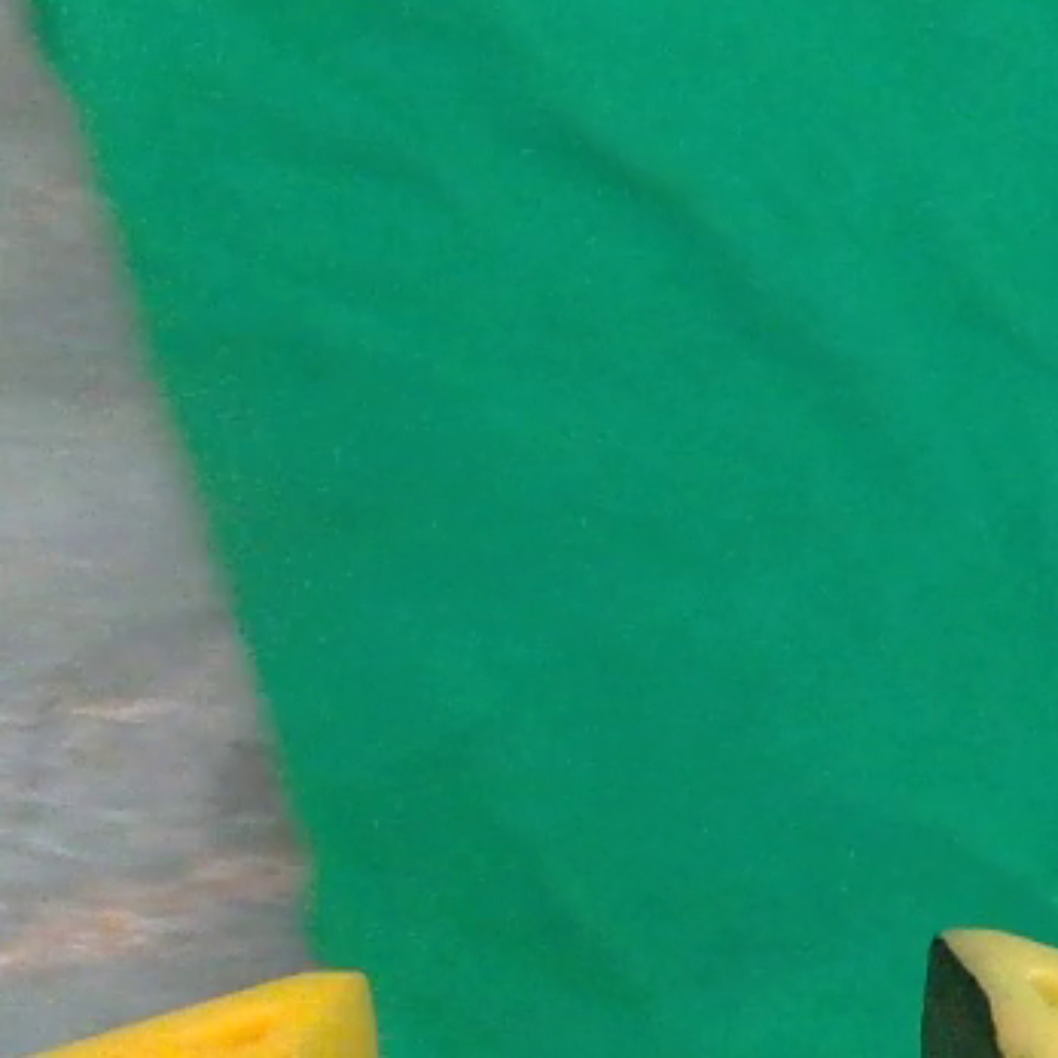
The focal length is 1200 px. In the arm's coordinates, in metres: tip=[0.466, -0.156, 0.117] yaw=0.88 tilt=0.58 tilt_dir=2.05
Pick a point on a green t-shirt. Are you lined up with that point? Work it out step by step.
Green t-shirt: pixel (830, 431)
Going straight down, the gripper lands at: (497, 824)
Gap right in the image ≈ 0.056 m
Gap up in the image ≈ 0.064 m
Image right, in the arm's axes = (cos(yaw), sin(yaw)) = (cos(0.88), sin(0.88)) = (0.637, 0.771)
Image up, in the arm's axes = (-sin(yaw), cos(yaw)) = (-0.771, 0.637)
Move = gap right × image right + gap up × image up = 0.056 × (0.637, 0.771) + 0.064 × (-0.771, 0.637) = (-0.014, 0.084) m
Goal = tip + move = (0.466, -0.156) + (-0.014, 0.084) = (0.452, -0.072) m
Length of the move = √((-0.014)² + 0.084²) = 0.085 m
Lined up (within 0.02 m)? 0.085 ≥ 0.02, so no
